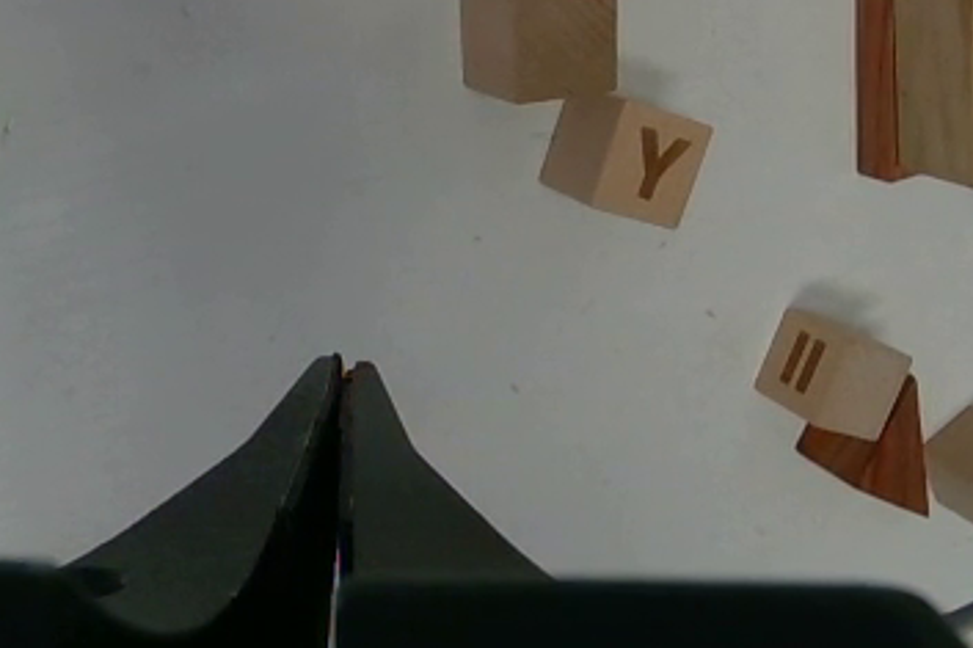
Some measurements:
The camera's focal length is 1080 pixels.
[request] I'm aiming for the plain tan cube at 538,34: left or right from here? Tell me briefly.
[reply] Hmm, right.
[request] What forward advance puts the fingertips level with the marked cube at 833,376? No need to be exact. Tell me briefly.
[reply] 11 cm forward.
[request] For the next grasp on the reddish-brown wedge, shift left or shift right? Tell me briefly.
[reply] The answer is right.
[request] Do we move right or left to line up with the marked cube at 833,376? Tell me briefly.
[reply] Looks like right.
